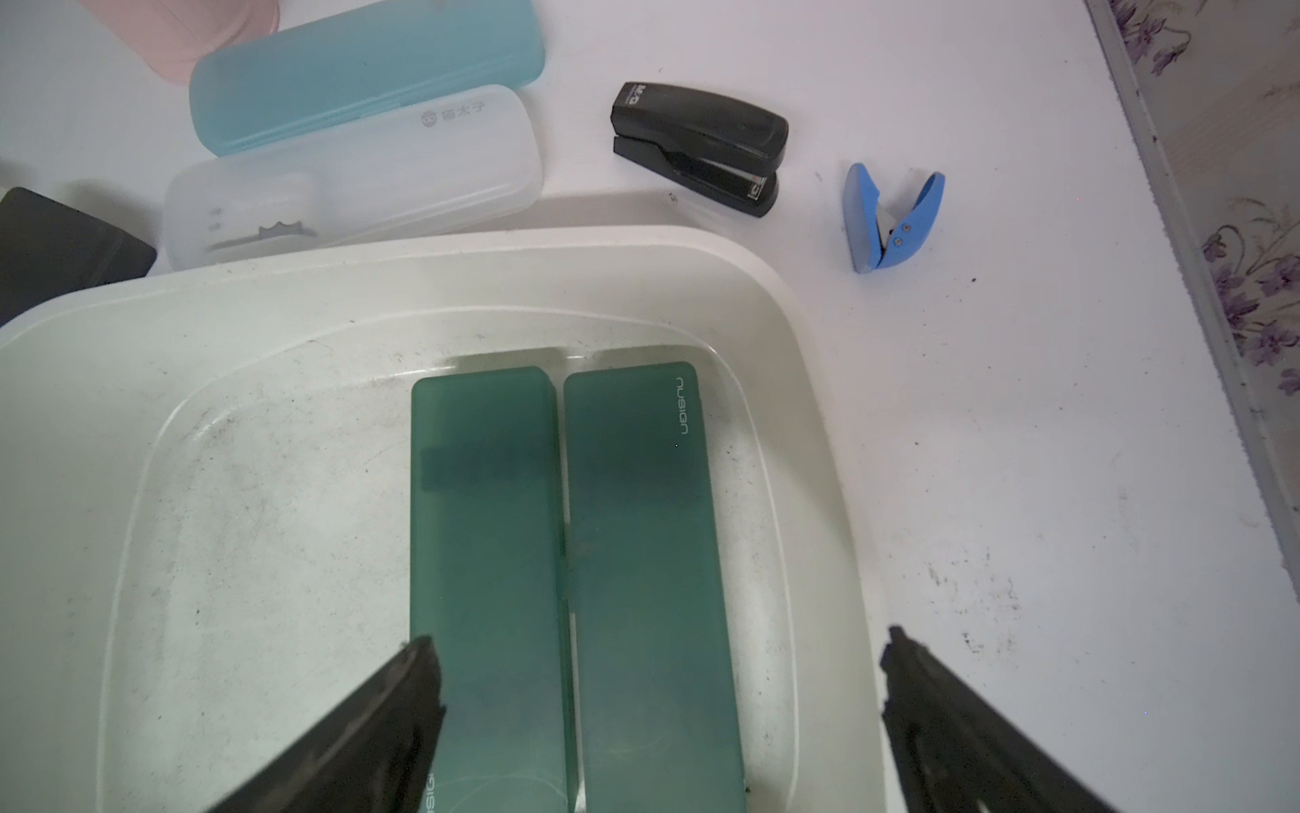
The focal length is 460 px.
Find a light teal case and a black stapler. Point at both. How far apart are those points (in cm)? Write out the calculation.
Light teal case: at (390, 55), depth ≈ 29.7 cm
Black stapler: at (697, 137), depth ≈ 25.3 cm
Difference across the image ≈ 21.0 cm
Depth difference = 29.7 − 25.3 = 4.4 cm
Distance = √(difference across the image² + depth difference²) = √(21.0² + 4.4²) = 21.5 cm
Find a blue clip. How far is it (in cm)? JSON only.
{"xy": [882, 244], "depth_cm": 25.7}
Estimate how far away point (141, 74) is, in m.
0.307
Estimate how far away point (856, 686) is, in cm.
17.0
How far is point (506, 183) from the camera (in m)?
0.277
